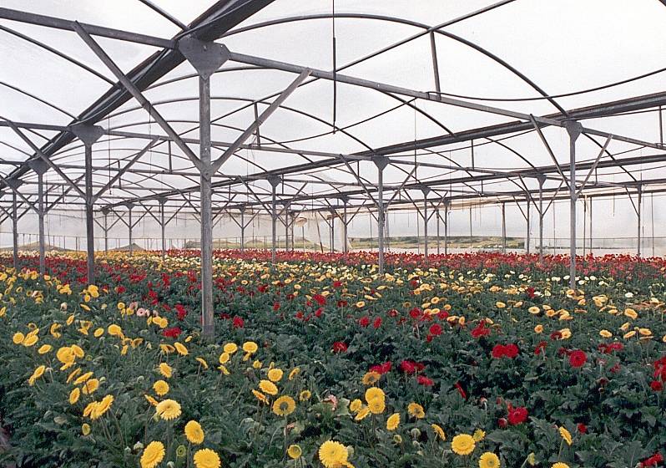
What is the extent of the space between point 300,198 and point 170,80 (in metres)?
11.9

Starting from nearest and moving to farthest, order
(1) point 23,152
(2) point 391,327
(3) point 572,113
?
1. (2) point 391,327
2. (3) point 572,113
3. (1) point 23,152

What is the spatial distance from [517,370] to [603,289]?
4552mm

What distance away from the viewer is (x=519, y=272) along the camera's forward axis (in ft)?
35.0

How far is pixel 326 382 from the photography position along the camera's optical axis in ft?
11.9

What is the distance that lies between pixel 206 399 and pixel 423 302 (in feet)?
11.8

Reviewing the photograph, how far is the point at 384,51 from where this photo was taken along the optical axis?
18.7ft

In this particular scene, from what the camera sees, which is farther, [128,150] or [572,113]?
[128,150]

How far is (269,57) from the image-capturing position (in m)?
5.59

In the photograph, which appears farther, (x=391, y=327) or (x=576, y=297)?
(x=576, y=297)

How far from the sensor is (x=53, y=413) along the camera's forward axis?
7.91ft

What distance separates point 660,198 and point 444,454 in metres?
23.1

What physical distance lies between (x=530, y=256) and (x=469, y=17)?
418 inches

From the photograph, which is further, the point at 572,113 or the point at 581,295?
the point at 572,113

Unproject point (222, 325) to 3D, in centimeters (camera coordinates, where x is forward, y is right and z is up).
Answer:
(477, -105, -87)

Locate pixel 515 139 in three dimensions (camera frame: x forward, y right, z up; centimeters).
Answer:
(1017, 370, 192)

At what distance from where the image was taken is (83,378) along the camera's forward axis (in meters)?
2.40

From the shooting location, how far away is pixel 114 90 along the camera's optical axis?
6188mm

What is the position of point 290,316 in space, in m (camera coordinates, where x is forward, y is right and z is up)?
(5.05, -0.43, -0.83)

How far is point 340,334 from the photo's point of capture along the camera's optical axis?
15.1 ft

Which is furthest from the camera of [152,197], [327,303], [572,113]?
[152,197]

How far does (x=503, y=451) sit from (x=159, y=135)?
7760mm

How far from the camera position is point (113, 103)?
6430 mm
